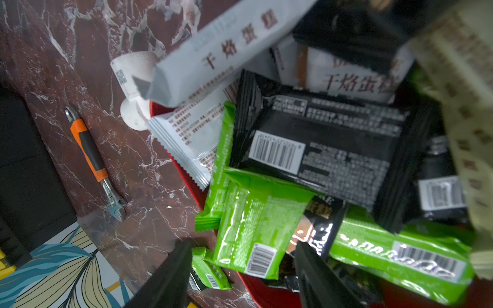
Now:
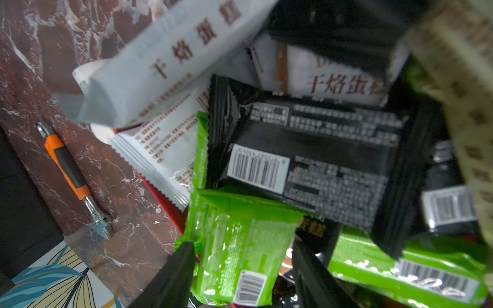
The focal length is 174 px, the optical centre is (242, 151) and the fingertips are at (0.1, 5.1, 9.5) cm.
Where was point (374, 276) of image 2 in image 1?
[373, 258]
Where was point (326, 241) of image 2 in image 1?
[331, 222]
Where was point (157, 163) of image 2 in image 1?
[185, 144]
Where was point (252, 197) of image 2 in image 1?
[269, 176]
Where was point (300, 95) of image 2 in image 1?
[317, 90]
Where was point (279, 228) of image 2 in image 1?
[291, 206]
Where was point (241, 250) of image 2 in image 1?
[256, 223]
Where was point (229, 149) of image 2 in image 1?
[251, 135]
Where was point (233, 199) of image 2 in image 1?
[252, 178]
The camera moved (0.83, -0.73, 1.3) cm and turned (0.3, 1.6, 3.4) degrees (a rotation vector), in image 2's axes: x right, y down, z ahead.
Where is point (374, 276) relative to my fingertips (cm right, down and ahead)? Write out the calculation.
In image 1: (373, 258)
Lens distortion: small
Without the rotation = (373, 258) rotated by (-0.3, -1.6, -3.4) degrees = (372, 249)
Parallax in y = 249 - 276 = -27 px
Pixels from centre = 249 - 151 = 98 px
Depth = (focal length * move down - pixels from centre * move ahead) / parallax = (174 * (-0.73) - 98 * 1.3) / (-27) = (-127.02 - 127.4) / (-27) = -254.42 / (-27) = 9.4 cm
Right of the camera ~ 7.2 cm
Down from the camera ~ 6.4 cm
Offset = (right, down, depth) - fingertips = (7.2, 6.4, 9.4) - (0.1, 5.1, 9.5) = (7.1, 1.3, -0.1) cm
Would the fingertips close on that exact spot? no
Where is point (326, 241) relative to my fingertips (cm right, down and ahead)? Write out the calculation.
In image 1: (331, 222)
Lens distortion: small
Without the rotation = (331, 222) rotated by (-0.3, -1.6, -3.4) degrees = (329, 217)
Parallax in y = 217 - 241 = -24 px
Pixels from centre = 217 - 151 = 66 px
Depth = (focal length * move down - pixels from centre * move ahead) / parallax = (174 * (-0.73) - 66 * 1.3) / (-24) = (-127.02 - 85.8) / (-24) = -212.82 / (-24) = 8.9 cm
Right of the camera ~ 4.3 cm
Down from the camera ~ 4.3 cm
Offset = (right, down, depth) - fingertips = (4.3, 4.3, 8.9) - (0.1, 5.1, 9.5) = (4.2, -0.8, -0.6) cm
Would the fingertips close on that exact spot? maybe
